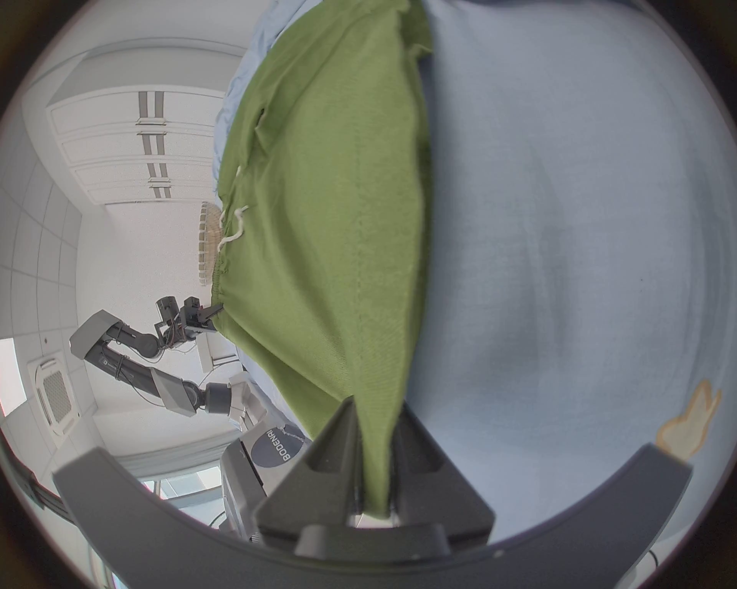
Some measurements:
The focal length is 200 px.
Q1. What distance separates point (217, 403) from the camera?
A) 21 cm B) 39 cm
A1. B) 39 cm

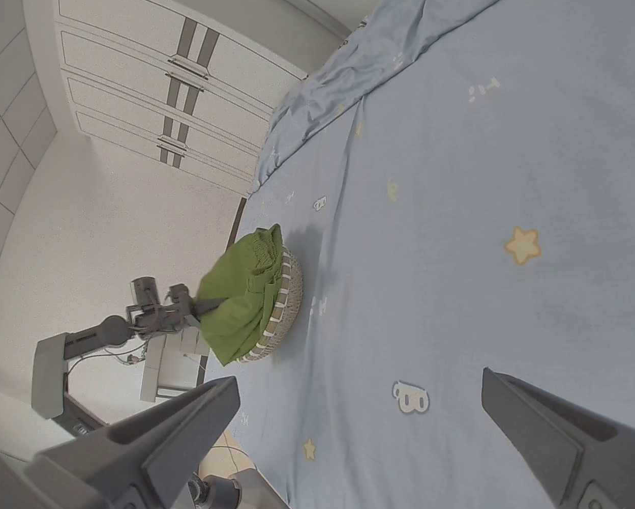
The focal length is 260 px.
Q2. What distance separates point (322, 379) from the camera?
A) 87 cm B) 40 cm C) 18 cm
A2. B) 40 cm

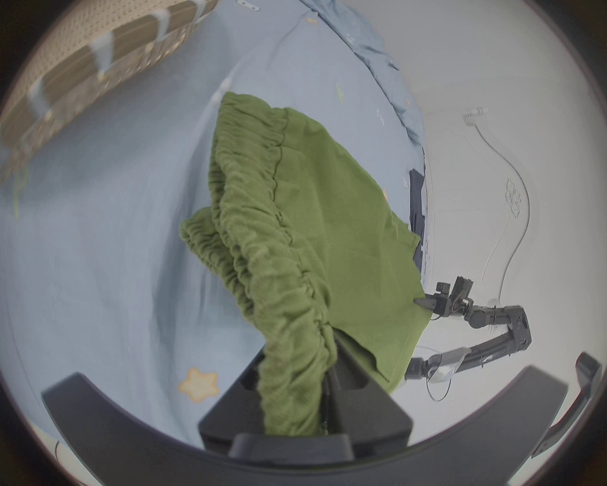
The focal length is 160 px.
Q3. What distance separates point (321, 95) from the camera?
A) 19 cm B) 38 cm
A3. A) 19 cm

